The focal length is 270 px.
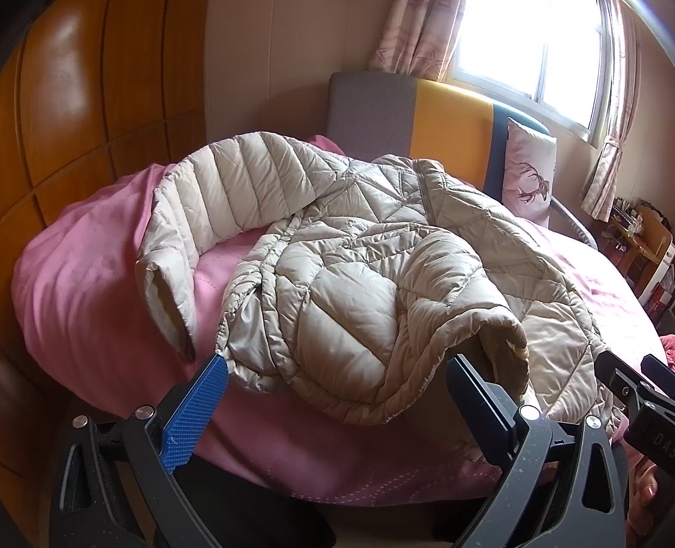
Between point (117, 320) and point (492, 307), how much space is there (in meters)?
0.408

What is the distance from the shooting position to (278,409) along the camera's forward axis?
20.5cm

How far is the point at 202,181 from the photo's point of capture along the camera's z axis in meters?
0.307

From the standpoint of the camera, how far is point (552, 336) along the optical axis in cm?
15.8

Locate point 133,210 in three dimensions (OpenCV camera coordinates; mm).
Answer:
(-456, -147, 458)

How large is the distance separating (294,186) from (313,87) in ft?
4.212

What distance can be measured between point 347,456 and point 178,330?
0.613 feet

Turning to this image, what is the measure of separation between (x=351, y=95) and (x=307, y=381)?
123.2 centimetres

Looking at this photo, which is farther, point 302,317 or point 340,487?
point 302,317

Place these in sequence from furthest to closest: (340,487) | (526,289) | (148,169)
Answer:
(148,169), (526,289), (340,487)

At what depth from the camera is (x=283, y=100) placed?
130.2 cm

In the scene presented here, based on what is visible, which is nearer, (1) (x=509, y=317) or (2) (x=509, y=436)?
(2) (x=509, y=436)

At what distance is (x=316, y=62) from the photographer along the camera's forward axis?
1.137 m

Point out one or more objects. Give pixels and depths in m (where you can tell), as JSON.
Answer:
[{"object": "beige quilted puffer jacket", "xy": [359, 280], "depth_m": 0.265}, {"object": "pink bed", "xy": [78, 271]}]

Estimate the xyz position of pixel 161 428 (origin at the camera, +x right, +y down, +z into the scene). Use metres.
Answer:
(-0.055, 0.047, 0.059)

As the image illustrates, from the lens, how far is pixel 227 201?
1.131 feet

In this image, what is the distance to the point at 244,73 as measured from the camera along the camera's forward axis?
120.5 centimetres

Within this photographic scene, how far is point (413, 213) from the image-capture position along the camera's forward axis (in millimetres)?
368
